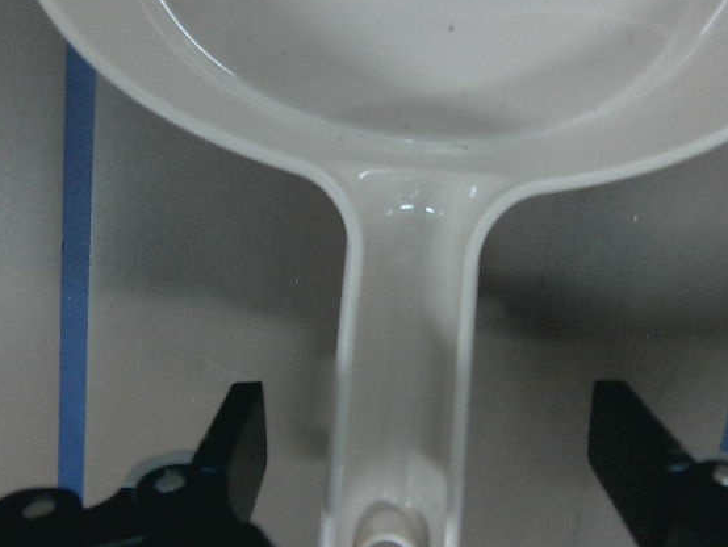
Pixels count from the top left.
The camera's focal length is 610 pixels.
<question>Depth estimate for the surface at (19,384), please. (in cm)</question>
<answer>Maybe 22.2 cm.</answer>
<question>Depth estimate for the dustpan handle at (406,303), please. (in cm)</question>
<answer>Maybe 15.6 cm.</answer>
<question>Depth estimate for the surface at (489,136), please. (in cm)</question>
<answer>Maybe 18.5 cm.</answer>
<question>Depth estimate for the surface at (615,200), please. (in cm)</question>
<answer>Maybe 20.4 cm.</answer>
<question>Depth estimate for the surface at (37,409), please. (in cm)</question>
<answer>Maybe 22.2 cm.</answer>
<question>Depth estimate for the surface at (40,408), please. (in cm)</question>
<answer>Maybe 22.2 cm.</answer>
